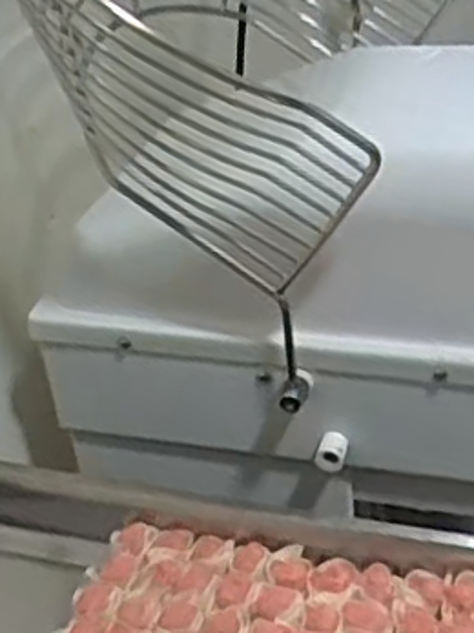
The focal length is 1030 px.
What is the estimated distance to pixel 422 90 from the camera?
990 mm

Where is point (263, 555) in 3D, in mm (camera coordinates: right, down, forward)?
(18, 163, 697)

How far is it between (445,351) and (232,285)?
17.2 cm

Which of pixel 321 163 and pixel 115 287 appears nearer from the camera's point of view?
pixel 321 163

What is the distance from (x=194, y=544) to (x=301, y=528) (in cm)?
8.1

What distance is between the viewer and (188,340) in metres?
0.855

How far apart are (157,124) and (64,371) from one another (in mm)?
287

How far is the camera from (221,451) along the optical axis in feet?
3.036

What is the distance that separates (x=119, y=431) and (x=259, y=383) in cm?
15.9

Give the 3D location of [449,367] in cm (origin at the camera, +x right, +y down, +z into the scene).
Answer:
(16.4, 4.0, 79.7)

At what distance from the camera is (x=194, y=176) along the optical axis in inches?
29.14

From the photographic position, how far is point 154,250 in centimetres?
80.8

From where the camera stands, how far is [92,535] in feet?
2.484

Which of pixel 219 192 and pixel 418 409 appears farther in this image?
pixel 418 409

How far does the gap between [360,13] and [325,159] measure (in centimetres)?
41.8

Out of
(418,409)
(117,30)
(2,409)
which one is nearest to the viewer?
(117,30)

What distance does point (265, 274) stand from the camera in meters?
0.786

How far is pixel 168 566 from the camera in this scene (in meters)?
0.698

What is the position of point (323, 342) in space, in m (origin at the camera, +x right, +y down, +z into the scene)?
(0.069, 0.021, 0.822)

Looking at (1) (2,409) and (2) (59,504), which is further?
(1) (2,409)

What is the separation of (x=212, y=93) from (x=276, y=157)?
0.213 ft

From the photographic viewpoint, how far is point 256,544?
70.4cm

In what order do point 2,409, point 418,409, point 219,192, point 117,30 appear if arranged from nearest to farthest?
point 117,30, point 219,192, point 418,409, point 2,409
